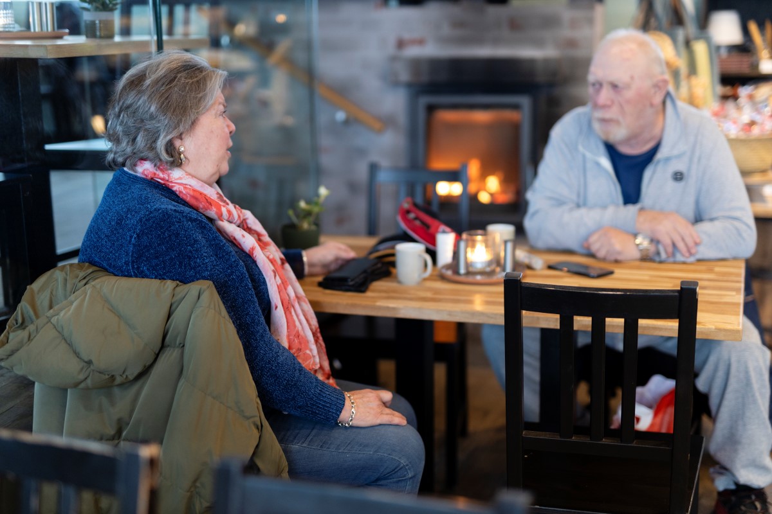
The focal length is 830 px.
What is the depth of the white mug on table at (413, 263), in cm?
200.8
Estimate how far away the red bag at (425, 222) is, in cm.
225.4
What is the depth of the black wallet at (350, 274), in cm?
200.6
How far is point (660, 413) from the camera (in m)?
2.029
